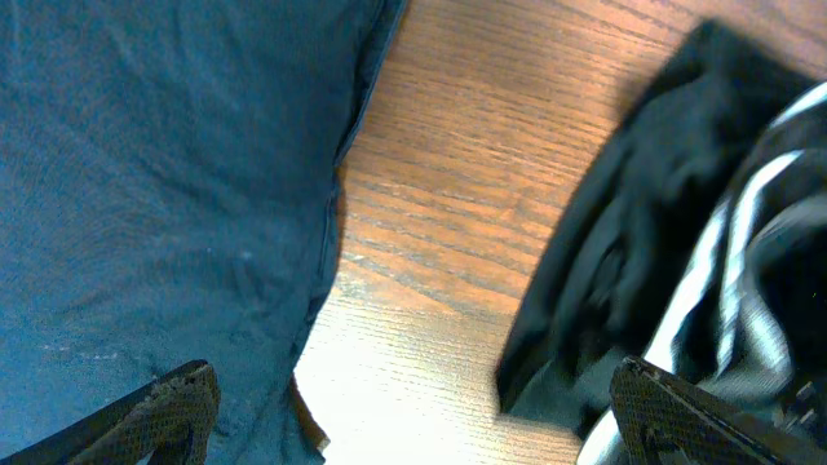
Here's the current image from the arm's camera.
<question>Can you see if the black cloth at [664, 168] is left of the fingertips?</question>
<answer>No</answer>
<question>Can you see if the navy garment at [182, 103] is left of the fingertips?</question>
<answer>Yes</answer>
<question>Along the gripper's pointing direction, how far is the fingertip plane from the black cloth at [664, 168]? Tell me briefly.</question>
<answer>18.1 cm along the approach axis.</answer>
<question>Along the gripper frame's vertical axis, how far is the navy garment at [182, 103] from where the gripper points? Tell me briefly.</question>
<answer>Target offset 4.4 cm up.</answer>
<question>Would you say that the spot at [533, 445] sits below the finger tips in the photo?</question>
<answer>Yes.</answer>
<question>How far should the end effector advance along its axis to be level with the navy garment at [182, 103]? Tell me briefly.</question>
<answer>About 10.9 cm.</answer>
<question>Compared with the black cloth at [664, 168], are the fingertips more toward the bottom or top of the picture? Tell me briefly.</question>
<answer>The fingertips are closer to the bottom edge than the black cloth at [664, 168].</answer>
